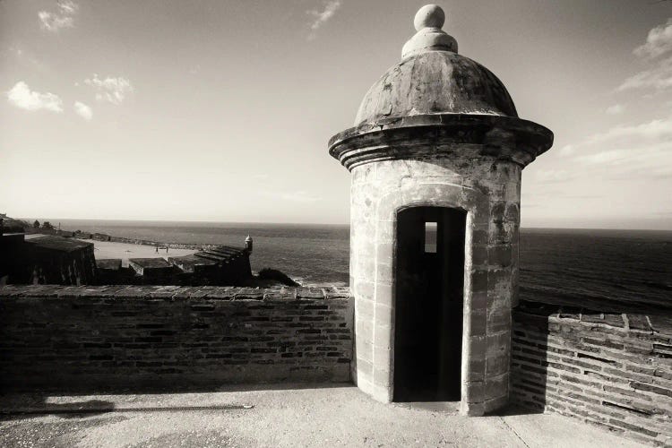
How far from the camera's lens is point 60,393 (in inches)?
148

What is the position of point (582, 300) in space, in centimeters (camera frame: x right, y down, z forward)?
(2207, 685, 2989)

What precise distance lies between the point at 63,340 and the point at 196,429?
2.04 meters

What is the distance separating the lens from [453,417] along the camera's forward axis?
3.51 meters

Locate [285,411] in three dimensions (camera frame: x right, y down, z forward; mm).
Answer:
(-534, 1979, 3525)

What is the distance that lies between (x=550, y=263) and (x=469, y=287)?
191 feet

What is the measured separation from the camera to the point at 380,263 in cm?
373

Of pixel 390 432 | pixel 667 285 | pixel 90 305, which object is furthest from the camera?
pixel 667 285

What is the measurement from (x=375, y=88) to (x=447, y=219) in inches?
100

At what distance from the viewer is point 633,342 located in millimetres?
3086

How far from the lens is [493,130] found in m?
3.27

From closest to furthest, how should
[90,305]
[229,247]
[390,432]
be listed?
[390,432], [90,305], [229,247]

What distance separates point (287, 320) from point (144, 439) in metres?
1.71

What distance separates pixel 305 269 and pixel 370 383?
1529 inches

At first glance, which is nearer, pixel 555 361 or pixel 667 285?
pixel 555 361

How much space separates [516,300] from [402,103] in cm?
259

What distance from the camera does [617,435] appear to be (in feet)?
10.5

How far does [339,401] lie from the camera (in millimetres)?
3719

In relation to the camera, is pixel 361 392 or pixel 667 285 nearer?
pixel 361 392

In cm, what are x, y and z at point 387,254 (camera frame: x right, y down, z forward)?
(57, 33, 369)

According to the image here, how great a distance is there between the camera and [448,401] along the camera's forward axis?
3820 mm

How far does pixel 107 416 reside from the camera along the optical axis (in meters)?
3.39
